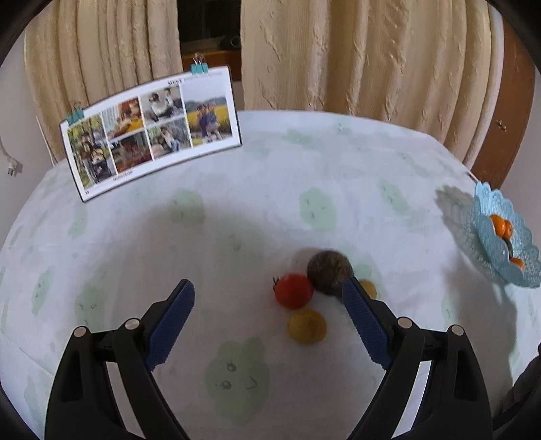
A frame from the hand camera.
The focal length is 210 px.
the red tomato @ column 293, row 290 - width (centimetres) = 2.7
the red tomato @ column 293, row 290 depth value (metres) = 0.143
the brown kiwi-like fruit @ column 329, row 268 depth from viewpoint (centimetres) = 14.9
